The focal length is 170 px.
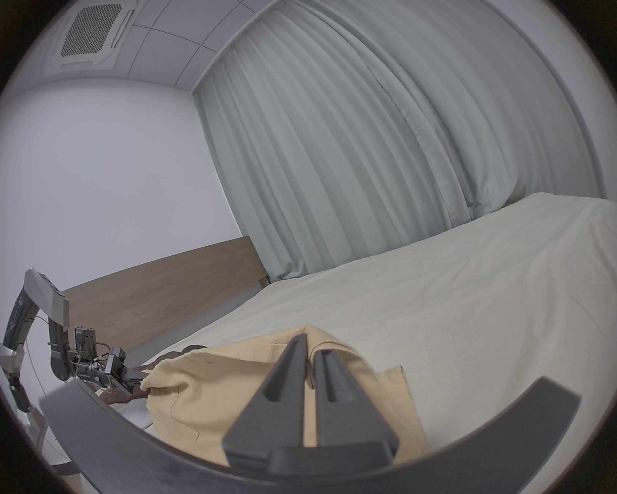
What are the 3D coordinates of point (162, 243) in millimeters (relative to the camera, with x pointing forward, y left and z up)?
(898, 963, 27)

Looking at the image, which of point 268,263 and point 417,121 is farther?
point 268,263

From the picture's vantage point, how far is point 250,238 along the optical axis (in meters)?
1.36

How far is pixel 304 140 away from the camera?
1029 millimetres

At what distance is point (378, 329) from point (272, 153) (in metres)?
1.28

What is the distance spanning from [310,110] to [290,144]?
0.27 m

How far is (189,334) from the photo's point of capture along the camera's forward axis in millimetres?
795

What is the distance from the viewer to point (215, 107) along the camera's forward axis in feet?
4.13

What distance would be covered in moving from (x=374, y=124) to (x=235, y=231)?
131.4cm

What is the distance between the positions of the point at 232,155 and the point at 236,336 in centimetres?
140.0

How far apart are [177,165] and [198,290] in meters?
1.04

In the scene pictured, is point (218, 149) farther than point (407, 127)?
Yes

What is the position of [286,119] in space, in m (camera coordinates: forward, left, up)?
(1.040, 0.158, 0.916)

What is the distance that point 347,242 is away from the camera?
1.09 meters

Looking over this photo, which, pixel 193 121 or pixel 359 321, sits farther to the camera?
pixel 193 121

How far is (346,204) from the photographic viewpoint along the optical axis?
1.01 metres

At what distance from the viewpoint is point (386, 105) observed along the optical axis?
731mm

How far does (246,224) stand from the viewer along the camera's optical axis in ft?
4.43

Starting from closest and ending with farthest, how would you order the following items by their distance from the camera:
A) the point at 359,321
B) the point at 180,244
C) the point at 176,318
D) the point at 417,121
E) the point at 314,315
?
1. the point at 359,321
2. the point at 314,315
3. the point at 417,121
4. the point at 176,318
5. the point at 180,244

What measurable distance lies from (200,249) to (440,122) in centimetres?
165.8

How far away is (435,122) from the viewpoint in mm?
616

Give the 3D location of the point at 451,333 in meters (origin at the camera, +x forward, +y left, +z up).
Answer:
(0.205, -0.235, -0.141)

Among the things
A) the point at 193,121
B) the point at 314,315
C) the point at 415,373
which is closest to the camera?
the point at 415,373
